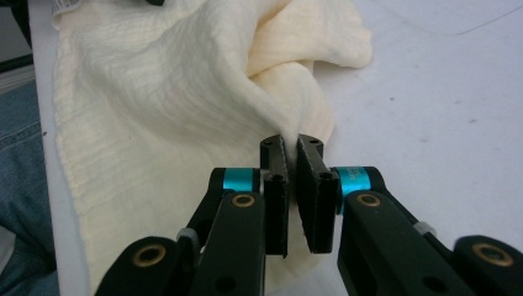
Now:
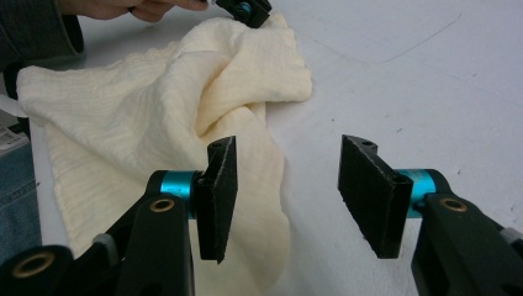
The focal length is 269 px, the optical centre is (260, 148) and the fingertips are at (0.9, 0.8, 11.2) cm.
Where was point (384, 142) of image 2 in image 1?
[452, 134]
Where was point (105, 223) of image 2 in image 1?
[113, 184]
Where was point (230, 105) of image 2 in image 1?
[283, 57]
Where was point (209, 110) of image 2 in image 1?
[256, 58]
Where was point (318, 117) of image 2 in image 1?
[374, 92]
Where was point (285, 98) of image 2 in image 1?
[343, 60]
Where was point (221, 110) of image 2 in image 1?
[271, 61]
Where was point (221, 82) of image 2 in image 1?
[276, 25]
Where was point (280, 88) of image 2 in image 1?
[341, 46]
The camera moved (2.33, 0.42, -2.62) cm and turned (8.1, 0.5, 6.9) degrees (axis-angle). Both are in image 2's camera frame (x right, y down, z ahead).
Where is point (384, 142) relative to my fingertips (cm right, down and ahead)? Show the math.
In image 1: (452, 134)
Lens distortion: small
Corrected for the turn = (452, 134) rotated by (-8.1, -0.5, -6.9) degrees = (447, 149)
Shift in x = 447 − 384 = 63 px
Pixels from centre = 447 − 260 = 187 px
Depth = (focal length × move right − pixels from centre × move ahead) / shift = (269 × 2.33 − 187 × (-2.62)) / 63 = (626.77 − (-489.94)) / 63 = 1116.71 / 63 = 17.7 cm
Right of the camera = (x − centre x) × depth / focal length = (384 − 260) × 17.7 / 269 = 8.2 cm
Down from the camera = (y − centre y) × depth / focal length = (142 − 148) × 17.7 / 269 = -0.4 cm
From the fingertips = (right, down, depth) − fingertips = (8.2, -0.4, 17.7) − (0.9, 0.8, 11.2) = (7.3, -1.2, 6.5) cm
Between the fingers? no
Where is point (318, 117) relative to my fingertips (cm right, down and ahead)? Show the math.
In image 1: (374, 92)
Lens distortion: small
Corrected for the turn = (374, 92) rotated by (-8.1, -0.5, -6.9) degrees = (364, 118)
Shift in x = 364 − 318 = 46 px
Pixels from centre = 364 − 260 = 104 px
Depth = (focal length × move right − pixels from centre × move ahead) / shift = (269 × 2.33 − 104 × (-2.62)) / 46 = (626.77 − (-272.48)) / 46 = 899.25 / 46 = 19.5 cm
Right of the camera = (x − centre x) × depth / focal length = (318 − 260) × 19.5 / 269 = 4.2 cm
Down from the camera = (y − centre y) × depth / focal length = (117 − 148) × 19.5 / 269 = -2.2 cm
From the fingertips = (right, down, depth) − fingertips = (4.2, -2.2, 19.5) − (0.9, 0.8, 11.2) = (3.3, -3.0, 8.3) cm
Between the fingers? no
